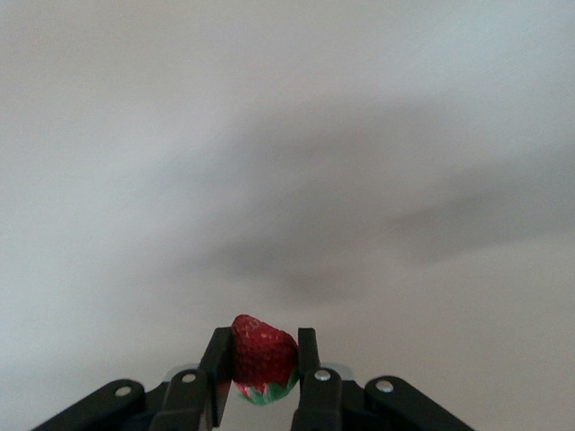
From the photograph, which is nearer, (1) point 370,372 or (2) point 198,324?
(1) point 370,372

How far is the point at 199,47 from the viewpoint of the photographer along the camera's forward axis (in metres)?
0.239

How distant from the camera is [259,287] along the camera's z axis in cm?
28.4

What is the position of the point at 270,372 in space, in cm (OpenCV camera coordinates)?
(-0.7, 6.4, 14.6)

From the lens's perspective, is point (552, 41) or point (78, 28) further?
point (78, 28)

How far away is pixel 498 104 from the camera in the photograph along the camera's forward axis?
203mm

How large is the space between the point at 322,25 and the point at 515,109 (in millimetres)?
122

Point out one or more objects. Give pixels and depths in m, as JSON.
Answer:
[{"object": "strawberry", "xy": [264, 358], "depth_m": 0.145}]

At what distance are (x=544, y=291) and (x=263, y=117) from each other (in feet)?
0.707

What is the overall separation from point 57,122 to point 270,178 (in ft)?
0.591

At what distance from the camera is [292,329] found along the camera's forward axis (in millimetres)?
288

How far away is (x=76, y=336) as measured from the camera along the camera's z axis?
1.127 ft

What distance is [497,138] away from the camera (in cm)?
20.8

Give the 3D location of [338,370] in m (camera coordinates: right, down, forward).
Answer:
(0.040, 0.121, 0.278)

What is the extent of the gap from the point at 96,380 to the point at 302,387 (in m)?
0.327

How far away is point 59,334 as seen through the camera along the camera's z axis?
34.7cm

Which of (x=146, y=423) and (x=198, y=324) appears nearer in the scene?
(x=146, y=423)

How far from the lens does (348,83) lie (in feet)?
0.725
